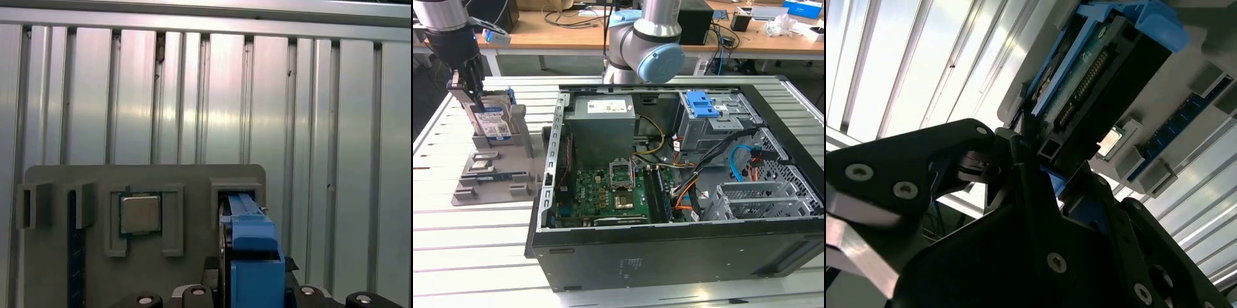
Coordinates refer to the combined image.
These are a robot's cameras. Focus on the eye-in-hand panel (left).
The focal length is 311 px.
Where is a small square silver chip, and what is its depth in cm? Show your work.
Position in the image: (141, 213)
Opposite edges: (120, 214), (160, 214)
Size in pixels = 160 - 120 = 40 px
Physical size: about 3.2 cm
Distance = focal length * physical size / size in pixels = 311 * 3.2 / 40 = 24.9 cm
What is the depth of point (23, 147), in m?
0.275
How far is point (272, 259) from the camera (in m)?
0.125
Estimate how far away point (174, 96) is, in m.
0.277
